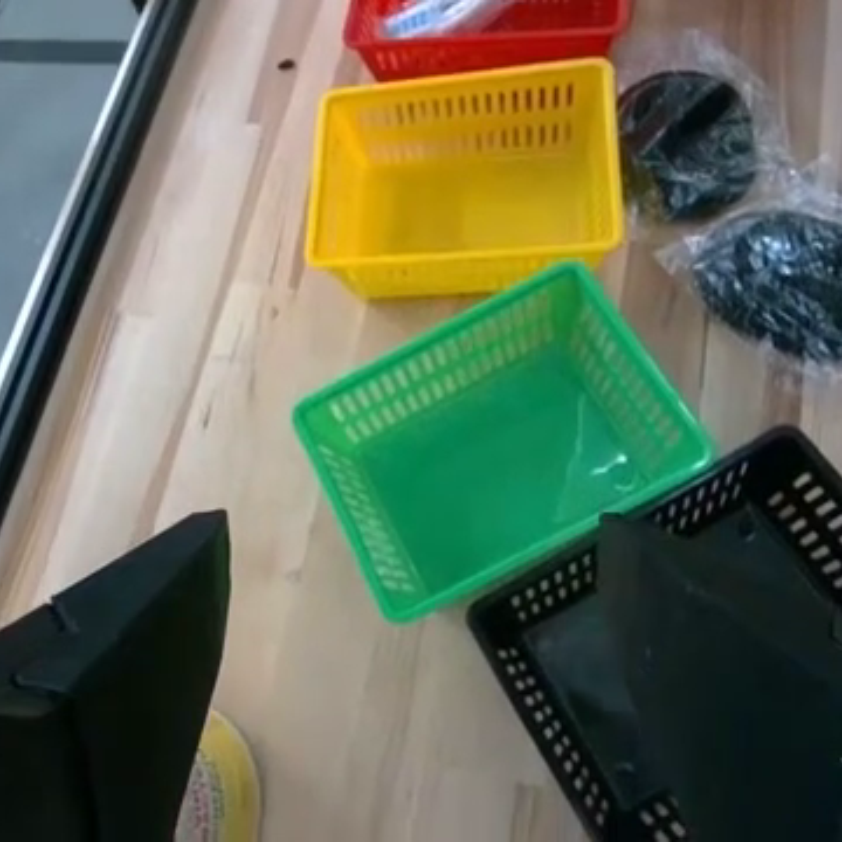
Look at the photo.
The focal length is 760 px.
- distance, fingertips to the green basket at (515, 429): 28.4 cm
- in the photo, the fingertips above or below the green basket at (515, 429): Below
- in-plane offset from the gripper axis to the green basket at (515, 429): Right: 7.4 cm, down: 7.5 cm
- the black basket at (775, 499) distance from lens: 32.8 cm
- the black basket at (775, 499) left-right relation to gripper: Right
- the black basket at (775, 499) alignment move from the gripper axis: Right: 17.6 cm, down: 8.5 cm
